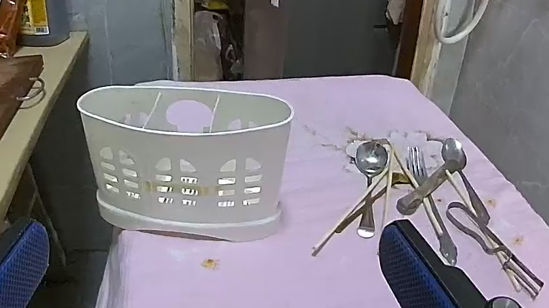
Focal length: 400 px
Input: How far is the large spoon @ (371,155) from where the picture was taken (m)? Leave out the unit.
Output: 0.488
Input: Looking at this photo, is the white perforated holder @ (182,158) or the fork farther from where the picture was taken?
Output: fork
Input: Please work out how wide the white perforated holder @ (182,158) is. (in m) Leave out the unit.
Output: 0.172
